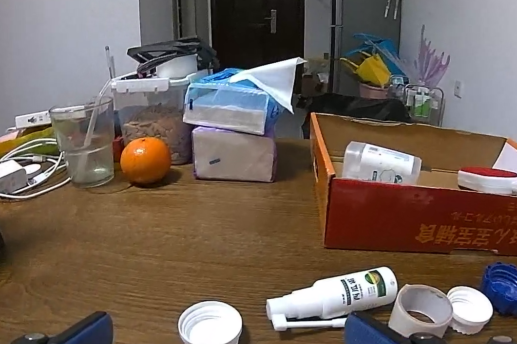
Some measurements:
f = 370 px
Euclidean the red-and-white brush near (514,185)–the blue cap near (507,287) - 0.138 m
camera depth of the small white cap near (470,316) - 0.219 m
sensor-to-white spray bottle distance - 0.235 m
